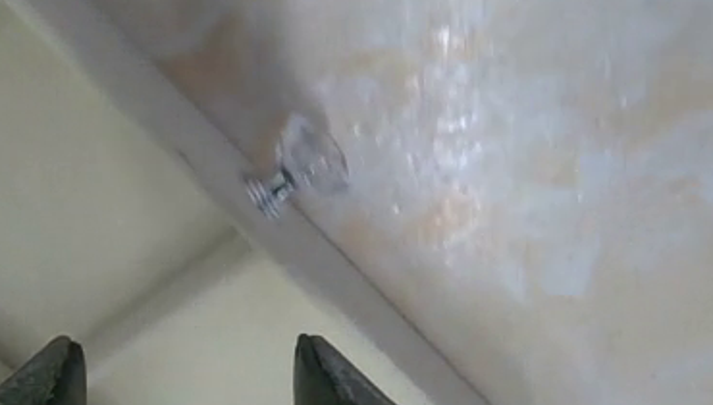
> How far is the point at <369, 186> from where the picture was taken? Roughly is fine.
8 in, roughly.
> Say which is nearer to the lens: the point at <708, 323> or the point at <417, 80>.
The point at <417, 80>, by the look of it.
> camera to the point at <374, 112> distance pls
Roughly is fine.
About 7 in from the camera.
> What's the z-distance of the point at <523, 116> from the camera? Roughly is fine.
Roughly 8 in.
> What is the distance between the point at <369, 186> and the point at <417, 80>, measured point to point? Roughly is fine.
~1 in
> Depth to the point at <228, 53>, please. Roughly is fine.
7 in from the camera.
